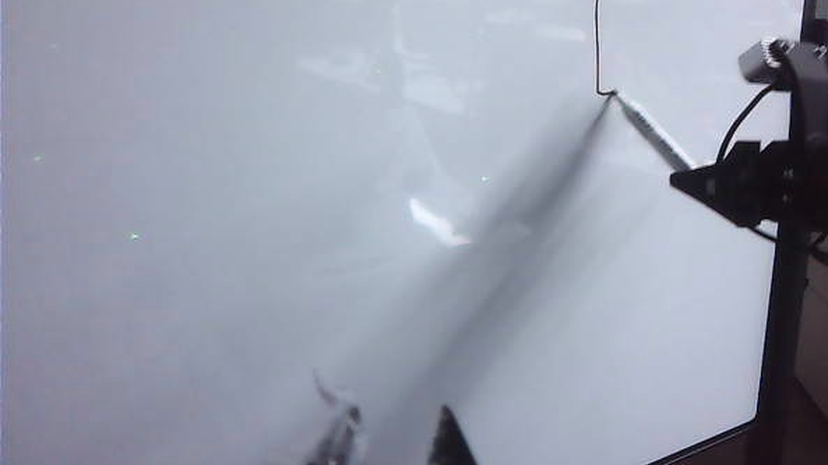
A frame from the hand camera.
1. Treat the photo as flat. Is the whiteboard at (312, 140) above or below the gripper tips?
above
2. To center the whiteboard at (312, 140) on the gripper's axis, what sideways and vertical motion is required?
9.7 cm to the left, 11.3 cm down
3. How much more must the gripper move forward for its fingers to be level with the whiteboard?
33.5 cm
